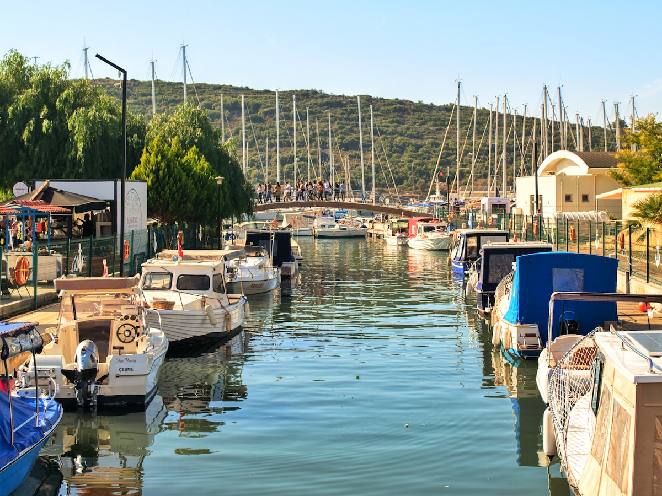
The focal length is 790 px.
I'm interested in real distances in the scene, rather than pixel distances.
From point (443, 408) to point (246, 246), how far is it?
72.4 ft

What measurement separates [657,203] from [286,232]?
17502mm

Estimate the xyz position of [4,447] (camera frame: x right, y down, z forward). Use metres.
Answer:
(-4.03, 2.46, 9.86)

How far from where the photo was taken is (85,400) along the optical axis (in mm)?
13797

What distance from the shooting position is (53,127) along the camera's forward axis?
1693 inches

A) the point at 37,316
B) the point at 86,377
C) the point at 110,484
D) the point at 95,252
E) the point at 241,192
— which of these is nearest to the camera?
the point at 110,484

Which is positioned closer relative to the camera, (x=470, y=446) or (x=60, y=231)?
(x=470, y=446)

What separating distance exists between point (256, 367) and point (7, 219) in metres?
18.8

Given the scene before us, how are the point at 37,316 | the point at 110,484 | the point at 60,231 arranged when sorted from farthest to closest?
the point at 60,231
the point at 37,316
the point at 110,484

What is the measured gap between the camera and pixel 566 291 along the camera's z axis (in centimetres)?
1869

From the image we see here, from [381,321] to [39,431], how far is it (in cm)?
1624

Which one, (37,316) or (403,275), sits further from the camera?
(403,275)

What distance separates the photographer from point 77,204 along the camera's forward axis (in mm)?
30812

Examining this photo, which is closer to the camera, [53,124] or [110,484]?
[110,484]

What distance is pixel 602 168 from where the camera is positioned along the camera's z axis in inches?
2255

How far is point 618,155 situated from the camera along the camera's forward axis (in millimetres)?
54399

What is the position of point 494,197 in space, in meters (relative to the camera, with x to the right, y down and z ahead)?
(15.90, -4.91, 76.65)

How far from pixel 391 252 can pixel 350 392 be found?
43.5 m

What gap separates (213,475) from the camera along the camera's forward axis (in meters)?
11.3

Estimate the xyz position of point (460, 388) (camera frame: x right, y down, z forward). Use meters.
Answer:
(2.72, 2.95, 16.52)

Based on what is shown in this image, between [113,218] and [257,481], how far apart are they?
2434 cm

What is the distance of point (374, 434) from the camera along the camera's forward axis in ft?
43.4

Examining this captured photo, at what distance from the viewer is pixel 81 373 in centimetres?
1364
